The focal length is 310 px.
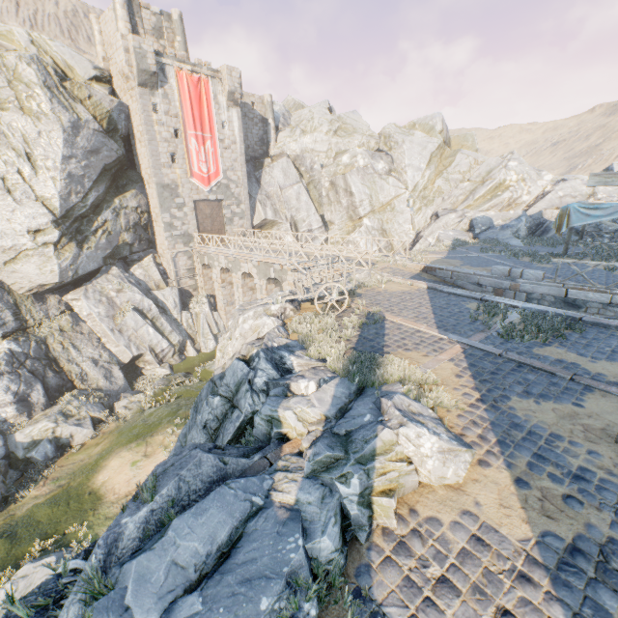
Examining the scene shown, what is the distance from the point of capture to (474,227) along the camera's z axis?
27.8 meters

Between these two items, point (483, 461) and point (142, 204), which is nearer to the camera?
point (483, 461)

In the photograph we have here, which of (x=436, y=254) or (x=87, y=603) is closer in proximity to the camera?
(x=87, y=603)

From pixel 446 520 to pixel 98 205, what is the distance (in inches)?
1083

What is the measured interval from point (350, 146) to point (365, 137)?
228 cm

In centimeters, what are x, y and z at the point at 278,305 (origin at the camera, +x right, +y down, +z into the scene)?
(-102, -11, 1038)

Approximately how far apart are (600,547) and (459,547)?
161 centimetres

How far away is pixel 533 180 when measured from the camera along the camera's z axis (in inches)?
1119

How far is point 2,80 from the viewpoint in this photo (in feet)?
61.2

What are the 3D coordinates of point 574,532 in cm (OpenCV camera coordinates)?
(321, 271, 374)

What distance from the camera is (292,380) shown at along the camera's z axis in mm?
6566

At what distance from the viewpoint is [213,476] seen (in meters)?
4.52

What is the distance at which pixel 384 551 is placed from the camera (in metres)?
3.61

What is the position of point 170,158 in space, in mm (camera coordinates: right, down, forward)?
(-11190, -12126, 24953)

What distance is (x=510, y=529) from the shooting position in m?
3.80

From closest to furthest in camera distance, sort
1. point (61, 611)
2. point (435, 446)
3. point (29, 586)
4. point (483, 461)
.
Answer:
point (61, 611)
point (435, 446)
point (483, 461)
point (29, 586)

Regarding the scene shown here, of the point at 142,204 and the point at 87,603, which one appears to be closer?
the point at 87,603

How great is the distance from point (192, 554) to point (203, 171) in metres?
28.8

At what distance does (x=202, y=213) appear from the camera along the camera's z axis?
28094 mm

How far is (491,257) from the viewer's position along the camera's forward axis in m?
19.6

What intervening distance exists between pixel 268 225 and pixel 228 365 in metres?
27.1

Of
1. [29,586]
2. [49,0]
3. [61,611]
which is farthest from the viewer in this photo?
[49,0]

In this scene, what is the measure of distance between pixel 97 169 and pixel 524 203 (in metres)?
35.2
